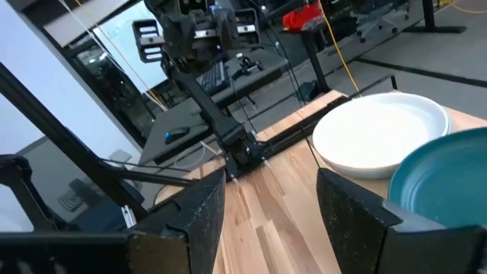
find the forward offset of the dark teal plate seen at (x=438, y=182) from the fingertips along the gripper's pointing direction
approx. 15.2 centimetres
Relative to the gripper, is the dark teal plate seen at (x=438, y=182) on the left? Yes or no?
no
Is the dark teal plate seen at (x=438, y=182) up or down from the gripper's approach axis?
down
